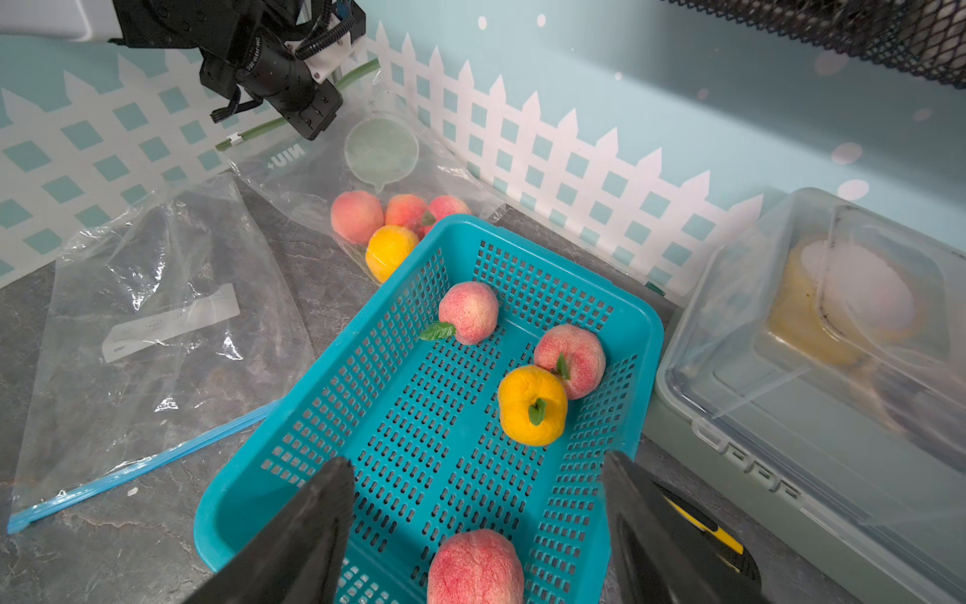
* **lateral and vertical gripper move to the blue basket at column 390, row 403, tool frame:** 9.9 centimetres left, then 18.7 centimetres down.
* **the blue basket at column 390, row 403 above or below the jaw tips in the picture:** Above.
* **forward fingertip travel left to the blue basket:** 22.5 centimetres.
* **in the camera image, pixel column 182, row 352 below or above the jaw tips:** Above.
